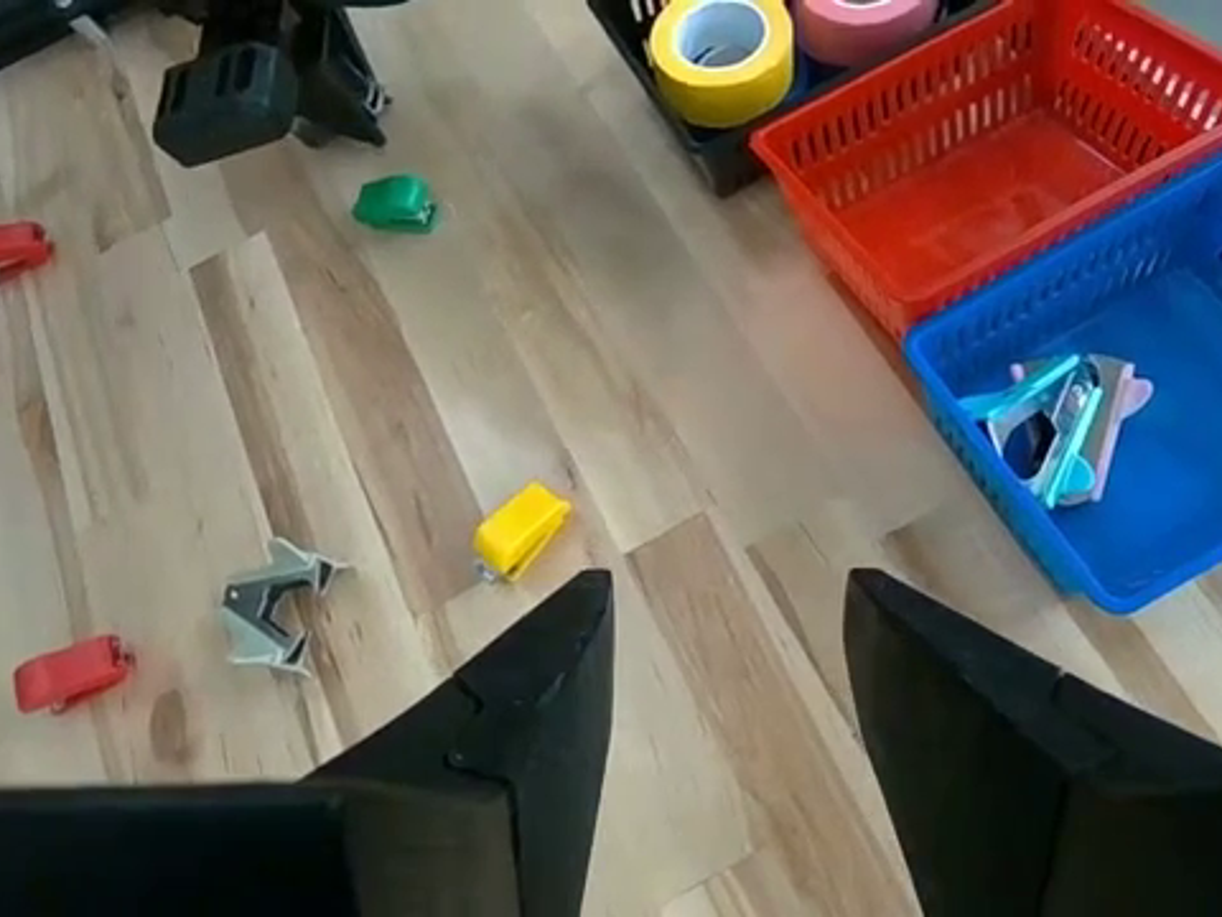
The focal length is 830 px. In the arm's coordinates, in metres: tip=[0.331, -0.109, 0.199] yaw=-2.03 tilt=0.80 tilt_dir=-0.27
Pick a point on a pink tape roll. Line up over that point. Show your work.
Pink tape roll: at (841, 47)
Spot straight below the gripper: (803, 745)
Gap right in the picture ≈ 0.037 m
Gap up in the picture ≈ 0.283 m
Picture right, in the arm's axes = (cos(yaw), sin(yaw)) = (cos(-2.03), sin(-2.03)) = (-0.443, -0.896)
Picture up, in the arm's axes = (-sin(yaw), cos(yaw)) = (0.896, -0.443)
Move = gap right × picture right + gap up × picture up = 0.037 × (-0.443, -0.896) + 0.283 × (0.896, -0.443) = (0.237, -0.159) m
Target = tip + move = (0.331, -0.109) + (0.237, -0.159) = (0.568, -0.268) m
Distance to move = √(0.237² + (-0.159)²) = 0.285 m
Lined up before moving (within 0.02 m)? 0.285 ≥ 0.02, so no
